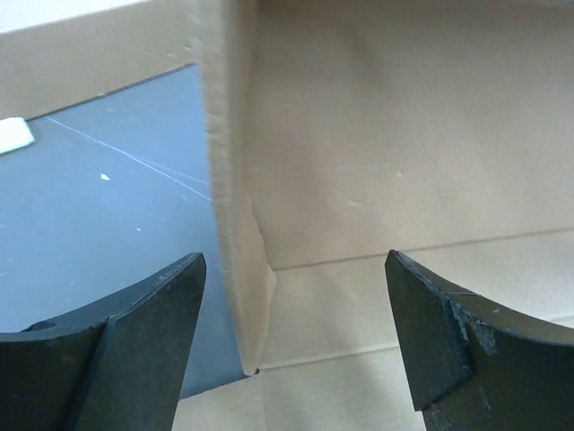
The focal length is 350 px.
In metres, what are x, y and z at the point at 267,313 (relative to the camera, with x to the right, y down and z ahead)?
(-0.014, 0.056, 0.202)

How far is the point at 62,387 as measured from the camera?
61mm

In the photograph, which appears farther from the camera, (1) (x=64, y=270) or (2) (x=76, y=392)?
(1) (x=64, y=270)

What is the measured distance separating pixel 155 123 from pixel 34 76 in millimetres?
85

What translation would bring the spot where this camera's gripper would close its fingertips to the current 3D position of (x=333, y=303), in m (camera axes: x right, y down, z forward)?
(0.024, 0.034, 0.064)

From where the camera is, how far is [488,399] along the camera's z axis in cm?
7.0

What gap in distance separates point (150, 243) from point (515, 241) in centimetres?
25.1

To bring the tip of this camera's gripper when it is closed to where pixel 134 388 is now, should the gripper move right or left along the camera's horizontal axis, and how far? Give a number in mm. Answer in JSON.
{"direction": "left", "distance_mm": 40}

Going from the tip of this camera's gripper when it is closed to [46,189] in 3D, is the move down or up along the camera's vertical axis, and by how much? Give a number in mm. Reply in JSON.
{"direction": "up", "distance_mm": 37}

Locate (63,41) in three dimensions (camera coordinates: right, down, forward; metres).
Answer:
(-0.162, -0.123, 0.245)

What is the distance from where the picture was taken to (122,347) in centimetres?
8.0

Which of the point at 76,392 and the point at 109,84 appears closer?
the point at 76,392

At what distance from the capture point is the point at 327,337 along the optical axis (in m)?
0.201

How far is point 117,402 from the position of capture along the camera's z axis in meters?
0.079

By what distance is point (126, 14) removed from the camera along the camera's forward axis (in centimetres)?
25.9

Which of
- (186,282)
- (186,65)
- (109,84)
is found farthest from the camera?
(186,65)

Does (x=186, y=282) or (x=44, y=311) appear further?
(x=44, y=311)

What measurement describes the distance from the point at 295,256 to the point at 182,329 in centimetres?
10.3

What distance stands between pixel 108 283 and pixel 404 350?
0.169 m

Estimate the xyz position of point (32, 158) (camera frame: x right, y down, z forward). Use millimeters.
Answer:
(-184, -41, 247)

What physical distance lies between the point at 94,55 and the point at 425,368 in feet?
0.981

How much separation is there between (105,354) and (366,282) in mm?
173

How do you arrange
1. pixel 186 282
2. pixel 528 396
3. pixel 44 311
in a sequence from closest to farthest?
pixel 528 396, pixel 186 282, pixel 44 311

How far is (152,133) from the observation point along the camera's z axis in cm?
27.2

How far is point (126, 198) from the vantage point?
238mm

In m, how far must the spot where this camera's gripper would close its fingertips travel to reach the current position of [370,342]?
0.088

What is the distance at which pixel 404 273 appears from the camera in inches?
4.89
